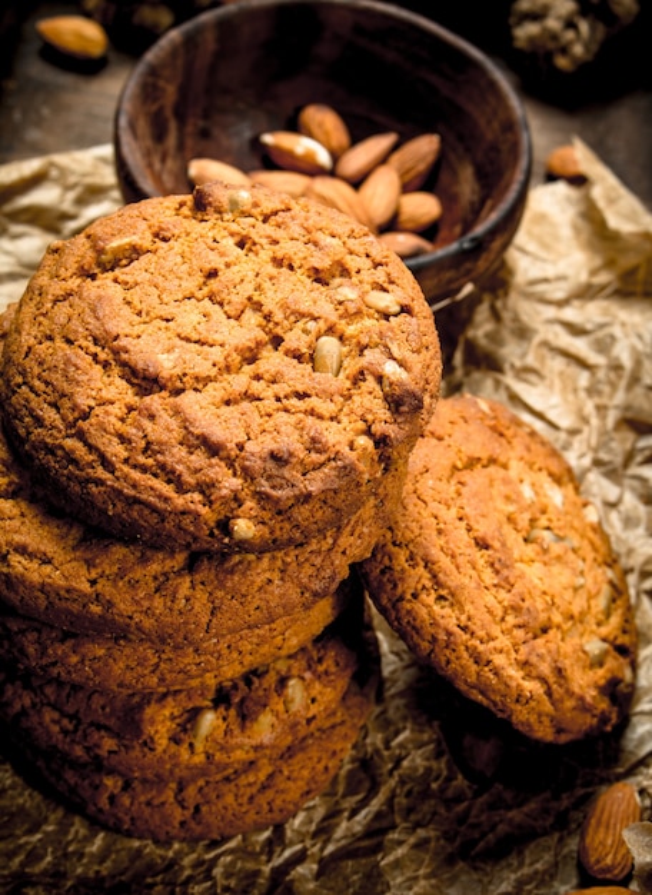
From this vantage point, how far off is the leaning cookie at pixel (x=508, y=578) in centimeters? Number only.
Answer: 30.2
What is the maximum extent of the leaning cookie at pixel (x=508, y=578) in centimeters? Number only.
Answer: 7.6
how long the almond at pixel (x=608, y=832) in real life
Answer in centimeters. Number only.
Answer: 2.2
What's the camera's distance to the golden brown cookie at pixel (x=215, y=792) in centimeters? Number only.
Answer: 31.4
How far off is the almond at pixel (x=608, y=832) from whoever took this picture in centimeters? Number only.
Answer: 31.5
